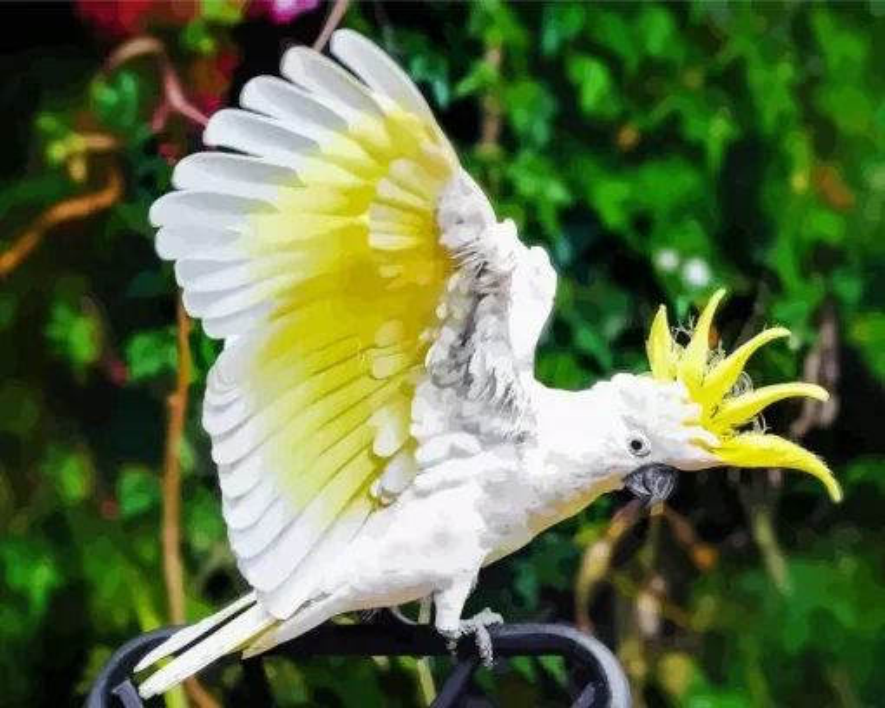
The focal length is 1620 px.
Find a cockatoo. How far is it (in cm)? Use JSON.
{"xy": [403, 363], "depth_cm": 119.8}
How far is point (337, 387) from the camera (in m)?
1.191
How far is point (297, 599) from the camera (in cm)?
120.2
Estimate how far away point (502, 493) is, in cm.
121.7
